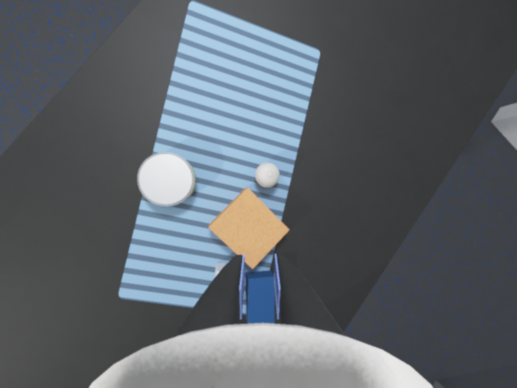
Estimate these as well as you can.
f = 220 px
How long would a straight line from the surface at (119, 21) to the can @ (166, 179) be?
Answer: approx. 1.002 m
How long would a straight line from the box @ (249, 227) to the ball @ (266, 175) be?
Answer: approx. 0.092 m
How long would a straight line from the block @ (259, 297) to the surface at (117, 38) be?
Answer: approx. 0.487 m
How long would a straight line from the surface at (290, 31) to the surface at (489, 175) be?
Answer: approx. 1.605 m
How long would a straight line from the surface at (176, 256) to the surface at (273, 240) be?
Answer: approx. 0.171 m
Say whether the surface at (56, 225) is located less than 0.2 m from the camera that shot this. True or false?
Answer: false
